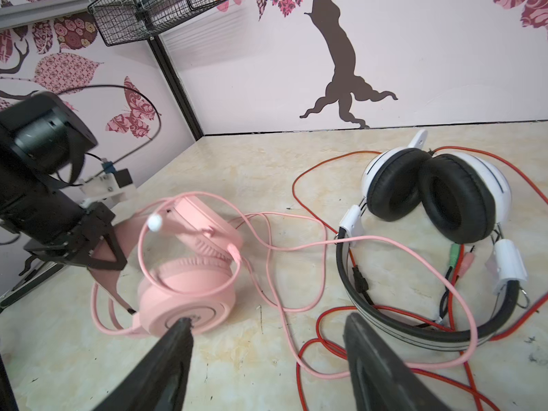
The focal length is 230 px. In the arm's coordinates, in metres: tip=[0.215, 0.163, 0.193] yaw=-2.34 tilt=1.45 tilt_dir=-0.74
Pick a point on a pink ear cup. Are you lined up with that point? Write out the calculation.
Pink ear cup: pixel (193, 274)
Spot straight below the gripper: below the image
Gap right in the image ≈ -0.093 m
Gap up in the image ≈ 0.096 m
Image right, in the arm's axes = (cos(yaw), sin(yaw)) = (cos(-2.34), sin(-2.34)) = (-0.696, -0.718)
Image up, in the arm's axes = (-sin(yaw), cos(yaw)) = (0.718, -0.696)
Move = gap right * image right + gap up * image up = -0.093 * (-0.696, -0.718) + 0.096 * (0.718, -0.696) = (0.134, 0.000) m
Goal = tip + move = (0.215, 0.163) + (0.134, 0.000) = (0.349, 0.163) m
Distance to move = sqrt(0.134^2 + 0.000^2) = 0.134 m
Lined up (within 0.02 m)? 0.134 >= 0.02, so no
